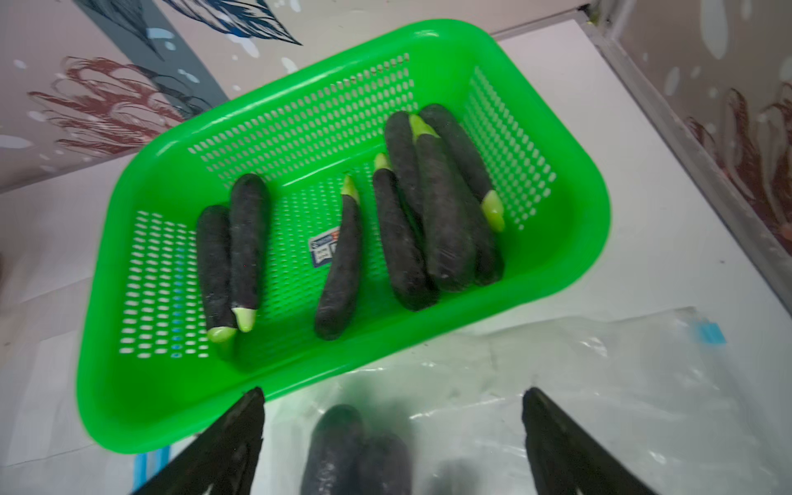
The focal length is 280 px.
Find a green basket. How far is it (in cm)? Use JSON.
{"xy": [301, 131], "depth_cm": 30.3}
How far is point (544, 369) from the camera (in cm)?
22.5
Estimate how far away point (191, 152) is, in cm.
28.7
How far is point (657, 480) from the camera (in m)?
0.188
